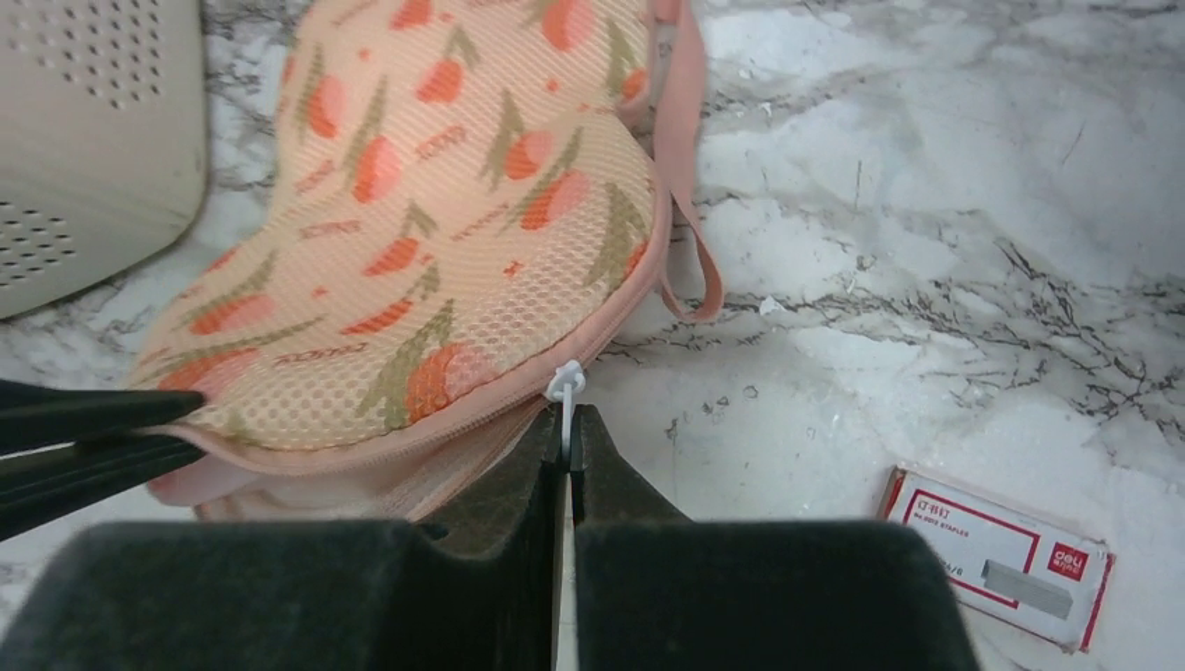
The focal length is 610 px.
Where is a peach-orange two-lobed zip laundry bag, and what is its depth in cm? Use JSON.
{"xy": [446, 269], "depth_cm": 17.4}
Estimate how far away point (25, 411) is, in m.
0.113
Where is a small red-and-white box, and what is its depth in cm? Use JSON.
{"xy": [1026, 566], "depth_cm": 20.8}
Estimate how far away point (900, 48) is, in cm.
26.2
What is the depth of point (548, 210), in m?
0.172
